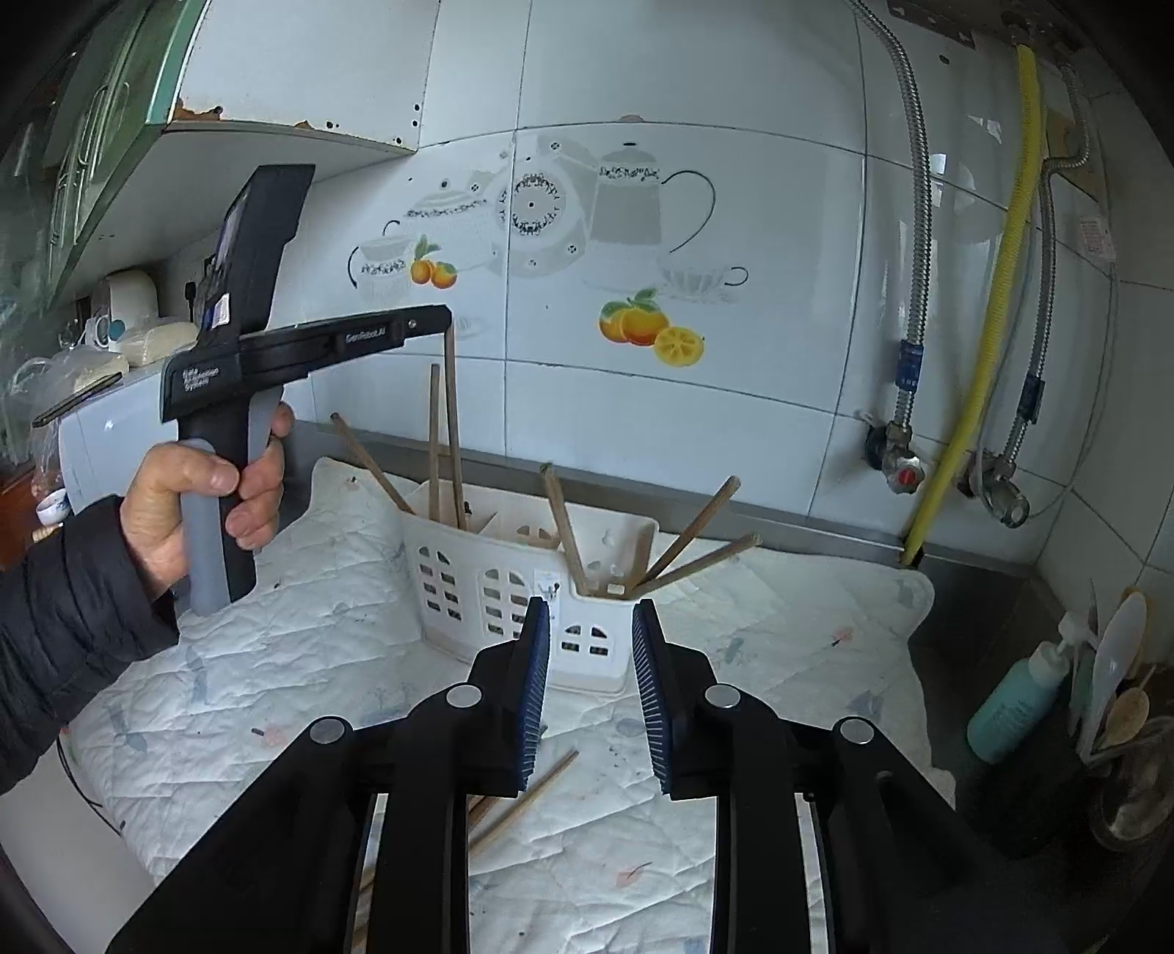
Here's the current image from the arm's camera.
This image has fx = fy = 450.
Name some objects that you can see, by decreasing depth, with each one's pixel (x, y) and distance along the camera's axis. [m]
1. white plastic basket: [473, 588], 0.334 m
2. white quilted mat: [600, 860], 0.225 m
3. wooden chopstick: [552, 486], 0.214 m

